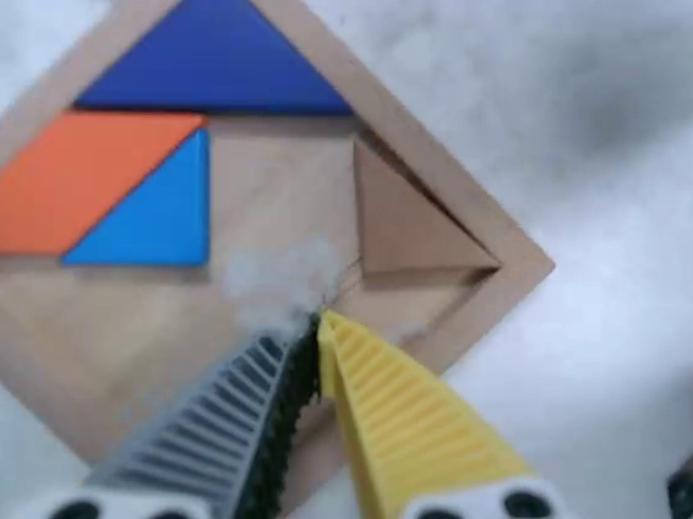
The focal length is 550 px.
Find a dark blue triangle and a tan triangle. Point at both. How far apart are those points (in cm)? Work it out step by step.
Dark blue triangle: at (213, 59), depth ≈ 13.5 cm
Tan triangle: at (405, 234), depth ≈ 14.2 cm
Difference across the image ≈ 6.4 cm
Depth difference = 14.2 − 13.5 = 0.7 cm
Straight-line distance = √(difference across the image² + depth difference²) = √(6.4² + 0.7²) = 6.4 cm
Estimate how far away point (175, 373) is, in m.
0.146
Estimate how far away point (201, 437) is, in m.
0.087
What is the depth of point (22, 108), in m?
0.135
